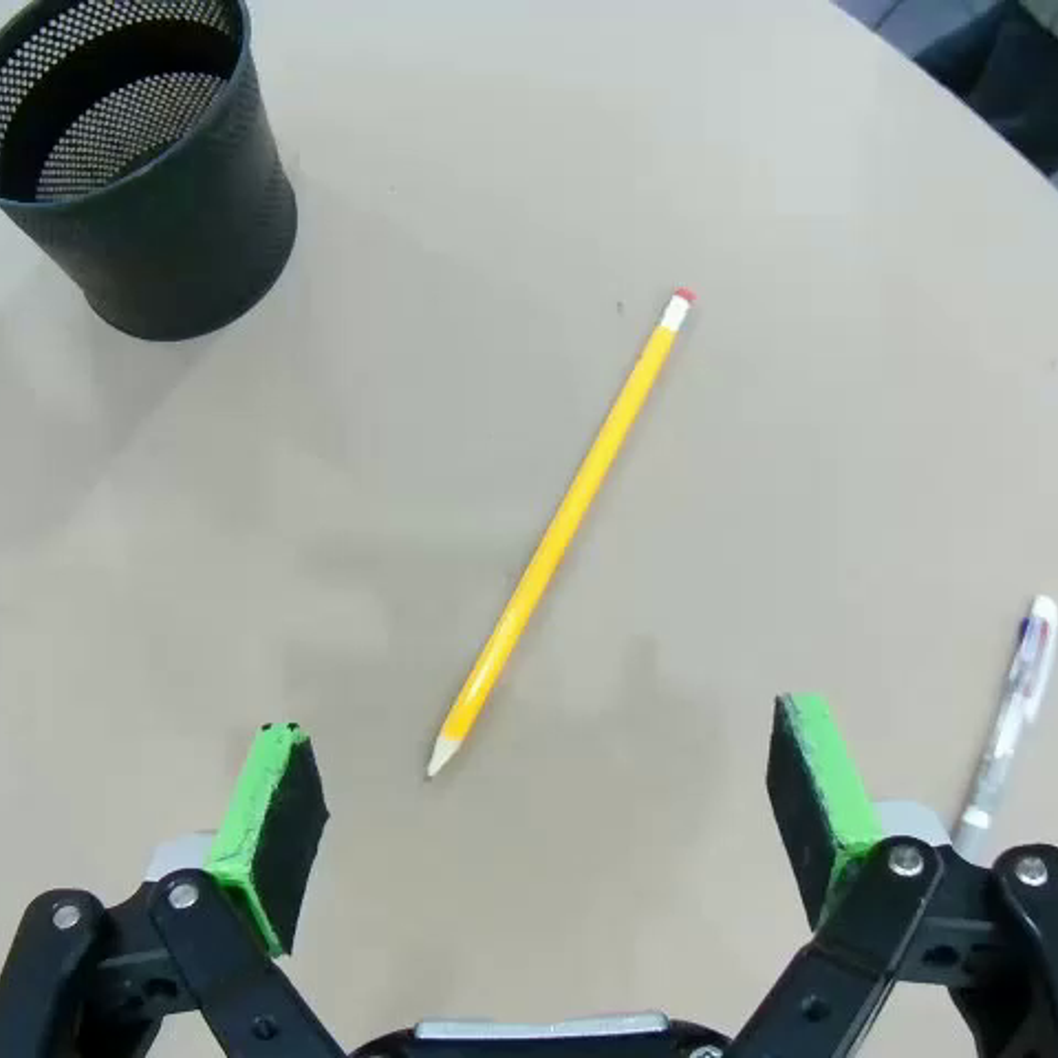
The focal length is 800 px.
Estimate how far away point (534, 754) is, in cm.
24.8
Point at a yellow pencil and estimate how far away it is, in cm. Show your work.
Pixel: (563, 530)
Endpoints: (430, 776), (689, 292)
Size in pixels = √((689 − 430)² + (776 − 292)²) = 549 px
Real size ≈ 18.4 cm
Depth = focal length × real size / size in pixels = 800 × 18.4 / 549 = 26.8 cm
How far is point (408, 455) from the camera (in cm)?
25.0
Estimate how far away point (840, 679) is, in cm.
26.5
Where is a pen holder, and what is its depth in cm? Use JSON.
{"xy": [177, 243], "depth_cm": 18.7}
